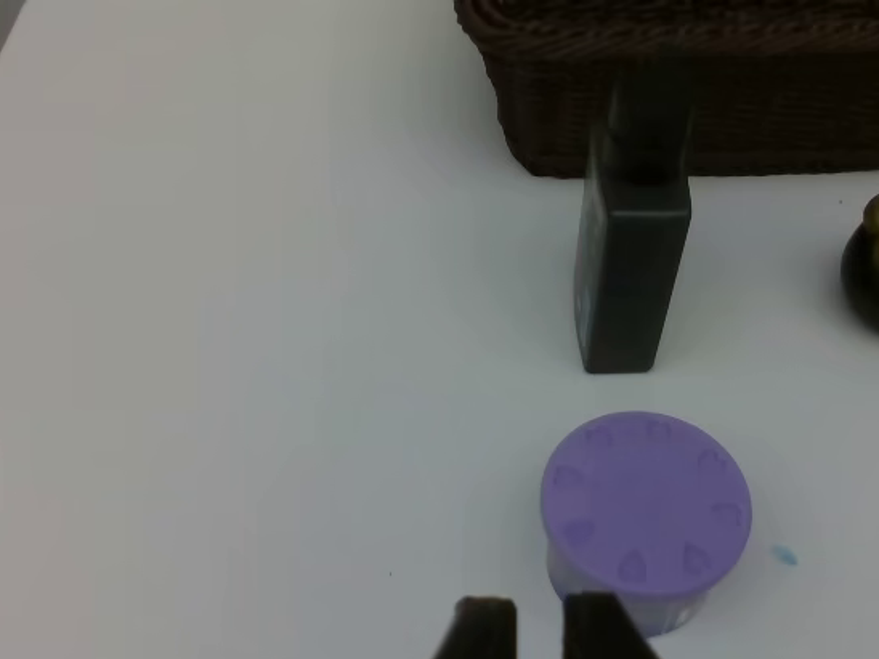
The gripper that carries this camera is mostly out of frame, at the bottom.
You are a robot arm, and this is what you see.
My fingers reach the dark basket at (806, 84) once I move 13.7cm to the right, 2.8cm up and 38.0cm forward.
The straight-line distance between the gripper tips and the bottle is 26.6cm.
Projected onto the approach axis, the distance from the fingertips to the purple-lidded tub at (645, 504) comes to 20.4cm.
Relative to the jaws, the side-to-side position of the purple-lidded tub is 4.5cm to the right.
